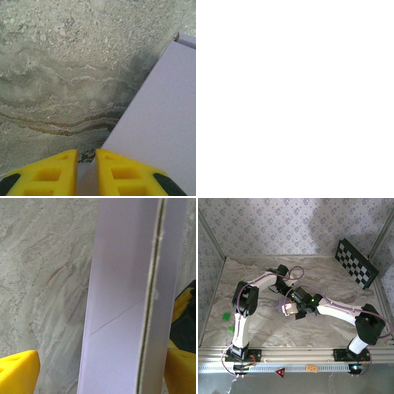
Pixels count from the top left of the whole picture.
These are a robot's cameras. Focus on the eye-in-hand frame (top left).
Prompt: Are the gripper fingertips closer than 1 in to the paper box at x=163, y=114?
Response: No.

